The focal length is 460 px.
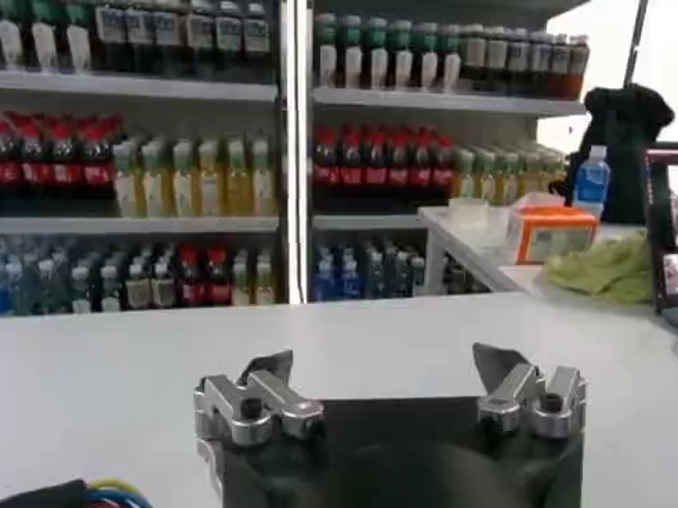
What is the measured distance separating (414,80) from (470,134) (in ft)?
1.488

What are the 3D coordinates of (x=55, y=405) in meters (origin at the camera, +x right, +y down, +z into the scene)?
(-0.248, 0.133, 0.417)

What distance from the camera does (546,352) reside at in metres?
0.514

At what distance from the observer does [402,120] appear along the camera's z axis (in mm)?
1610

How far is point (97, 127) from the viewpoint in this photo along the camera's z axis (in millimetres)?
1309

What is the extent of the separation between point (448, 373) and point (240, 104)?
1.361 m

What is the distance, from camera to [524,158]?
1427 millimetres

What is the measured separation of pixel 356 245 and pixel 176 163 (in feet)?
2.020

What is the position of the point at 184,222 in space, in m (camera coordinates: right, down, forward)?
(-0.421, -0.084, 1.289)

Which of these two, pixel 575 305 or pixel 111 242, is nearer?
pixel 575 305

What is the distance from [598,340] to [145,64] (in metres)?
1.237

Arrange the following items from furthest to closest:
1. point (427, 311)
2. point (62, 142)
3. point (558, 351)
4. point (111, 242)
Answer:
1. point (111, 242)
2. point (62, 142)
3. point (427, 311)
4. point (558, 351)

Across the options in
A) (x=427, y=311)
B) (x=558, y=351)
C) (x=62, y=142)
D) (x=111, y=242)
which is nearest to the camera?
(x=558, y=351)

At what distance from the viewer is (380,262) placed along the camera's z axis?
1419mm

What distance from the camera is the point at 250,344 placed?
0.524 m

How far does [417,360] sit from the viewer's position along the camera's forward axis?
0.494 meters

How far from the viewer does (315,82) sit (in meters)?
1.278

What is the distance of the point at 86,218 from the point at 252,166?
1.484ft

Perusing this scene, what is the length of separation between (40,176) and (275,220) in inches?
23.71

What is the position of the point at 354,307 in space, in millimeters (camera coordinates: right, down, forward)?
(22, 73, 624)

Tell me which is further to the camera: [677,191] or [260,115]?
[260,115]

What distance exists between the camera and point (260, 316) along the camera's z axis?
1.936 feet
